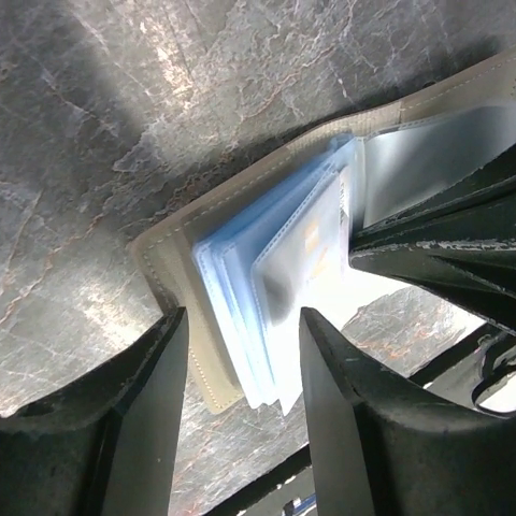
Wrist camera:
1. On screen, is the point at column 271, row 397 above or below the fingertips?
The point at column 271, row 397 appears below the fingertips in the shot.
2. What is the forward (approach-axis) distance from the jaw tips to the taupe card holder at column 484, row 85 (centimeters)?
Roughly 8.4cm.
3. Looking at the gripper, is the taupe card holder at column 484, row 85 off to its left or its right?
Right, no doubt.
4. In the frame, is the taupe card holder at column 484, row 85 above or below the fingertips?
In the frame, the taupe card holder at column 484, row 85 is above the fingertips.
